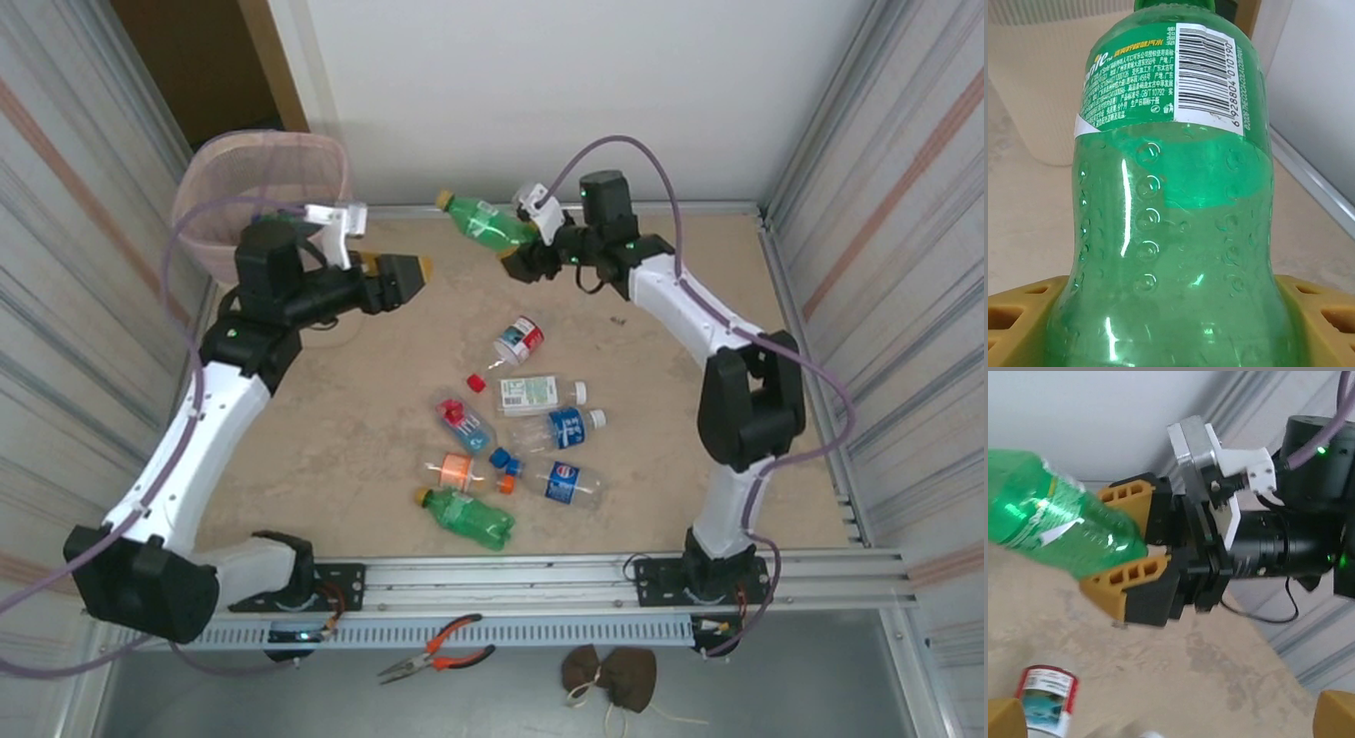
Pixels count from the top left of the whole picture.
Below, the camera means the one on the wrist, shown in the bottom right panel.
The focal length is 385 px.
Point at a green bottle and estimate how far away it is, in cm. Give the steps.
Location: (1049, 519)
Edges: (1003, 546), (1042, 458)
Span in the image = √((1042 − 1003)² + (546 − 458)²) = 96 px
True span ≈ 5.7 cm
Depth = focal length × true span / span in the image = 385 × 5.7 / 96 = 22.9 cm
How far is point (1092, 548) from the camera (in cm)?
25.4
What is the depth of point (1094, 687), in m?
0.491
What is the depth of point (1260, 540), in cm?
28.7
